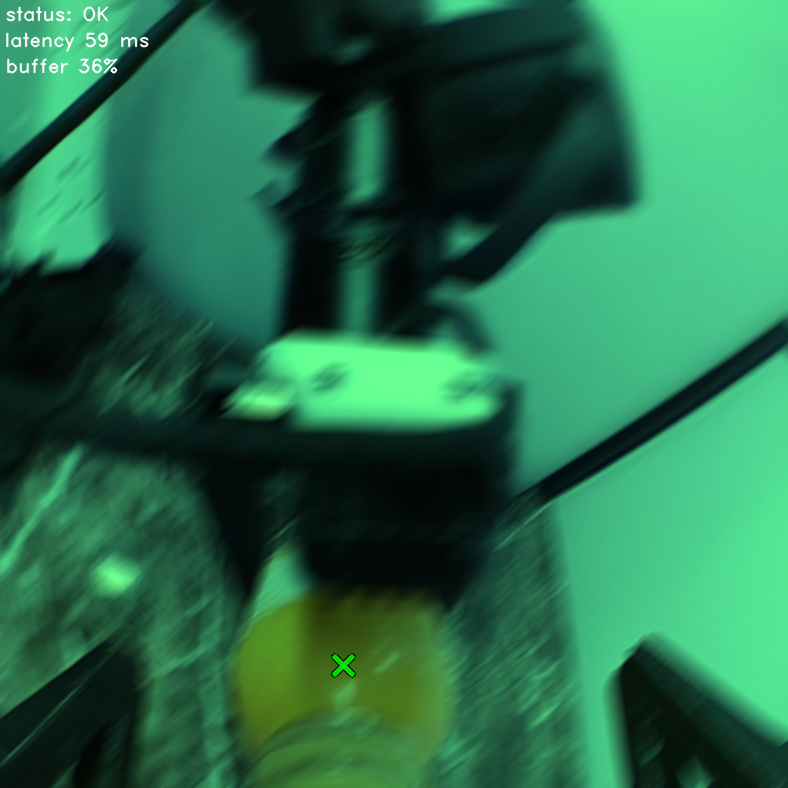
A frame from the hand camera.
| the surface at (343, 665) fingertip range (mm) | 31 |
